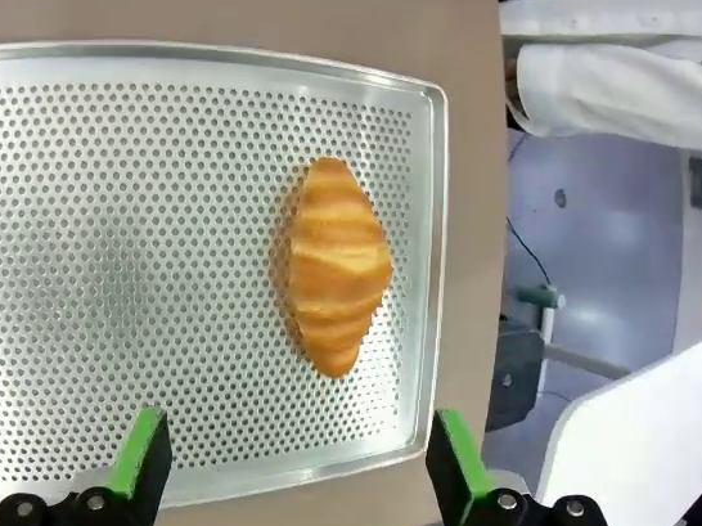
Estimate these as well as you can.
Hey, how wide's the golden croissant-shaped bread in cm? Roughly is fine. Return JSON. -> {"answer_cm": 7}
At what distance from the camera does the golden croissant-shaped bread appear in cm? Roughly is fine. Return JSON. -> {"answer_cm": 28}
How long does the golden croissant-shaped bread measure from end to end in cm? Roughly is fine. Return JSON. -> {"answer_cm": 14}
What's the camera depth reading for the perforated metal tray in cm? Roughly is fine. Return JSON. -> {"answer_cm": 26}
